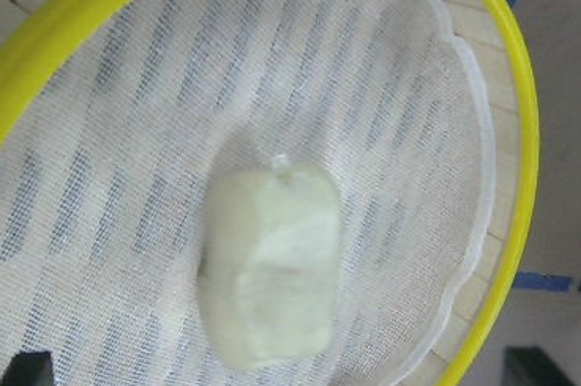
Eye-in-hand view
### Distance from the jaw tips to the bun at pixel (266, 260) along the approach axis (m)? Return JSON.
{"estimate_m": 0.099}

